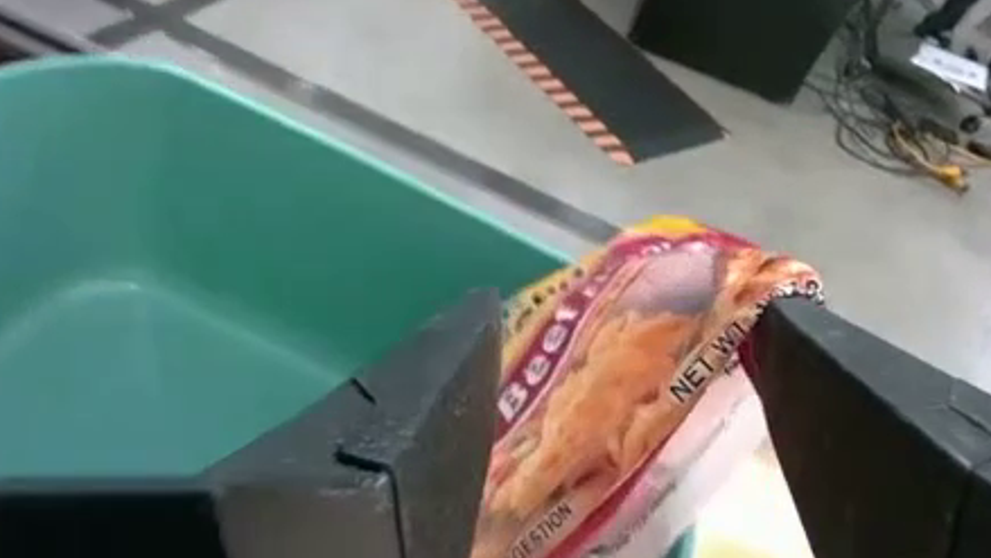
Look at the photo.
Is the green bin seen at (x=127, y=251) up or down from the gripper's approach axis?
down
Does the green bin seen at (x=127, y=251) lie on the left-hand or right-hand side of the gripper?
left
